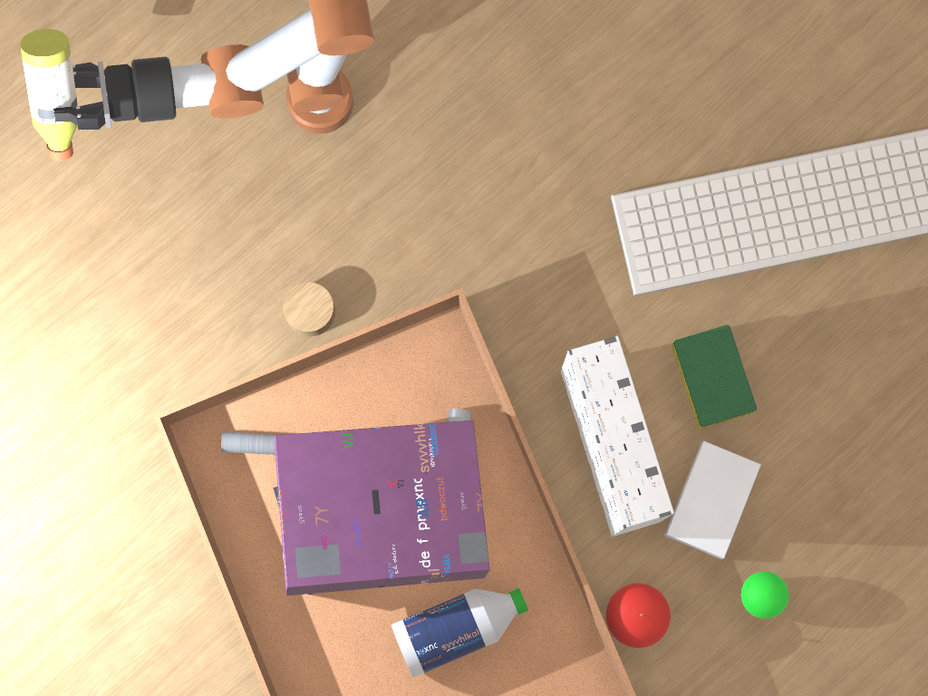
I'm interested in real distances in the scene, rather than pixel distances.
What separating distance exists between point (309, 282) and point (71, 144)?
1.082ft

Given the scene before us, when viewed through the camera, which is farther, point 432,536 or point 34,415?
point 34,415

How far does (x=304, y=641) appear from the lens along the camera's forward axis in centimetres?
223.7

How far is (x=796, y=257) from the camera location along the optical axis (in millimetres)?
2299

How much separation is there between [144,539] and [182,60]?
610 millimetres

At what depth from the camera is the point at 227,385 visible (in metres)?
2.213

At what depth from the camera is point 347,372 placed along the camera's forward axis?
7.508 feet

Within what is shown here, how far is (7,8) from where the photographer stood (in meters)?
2.366

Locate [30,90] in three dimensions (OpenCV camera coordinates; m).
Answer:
(-0.495, -0.294, 2.105)

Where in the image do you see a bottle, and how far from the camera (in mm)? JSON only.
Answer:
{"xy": [456, 628], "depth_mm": 2172}

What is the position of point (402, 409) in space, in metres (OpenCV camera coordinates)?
(-0.076, 0.076, 2.281)

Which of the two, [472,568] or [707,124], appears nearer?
[472,568]

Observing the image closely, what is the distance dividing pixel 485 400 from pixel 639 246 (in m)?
0.271

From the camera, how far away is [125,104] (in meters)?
2.119

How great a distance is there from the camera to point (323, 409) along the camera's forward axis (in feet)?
7.485

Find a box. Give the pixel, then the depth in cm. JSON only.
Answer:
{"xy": [381, 507], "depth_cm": 213.6}

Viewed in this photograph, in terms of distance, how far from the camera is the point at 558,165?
91.82 inches

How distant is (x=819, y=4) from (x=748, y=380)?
1.628ft

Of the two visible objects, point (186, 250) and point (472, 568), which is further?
point (186, 250)
